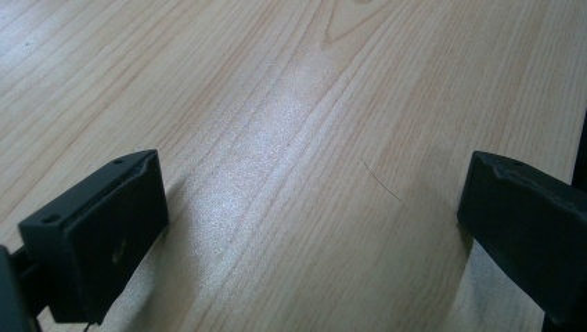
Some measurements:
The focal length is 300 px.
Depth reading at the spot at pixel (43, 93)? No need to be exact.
114 millimeters
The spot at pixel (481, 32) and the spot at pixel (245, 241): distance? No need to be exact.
131 millimeters
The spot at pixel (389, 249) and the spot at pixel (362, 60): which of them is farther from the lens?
The spot at pixel (362, 60)
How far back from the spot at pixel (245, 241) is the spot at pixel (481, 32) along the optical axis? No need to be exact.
36 millimeters
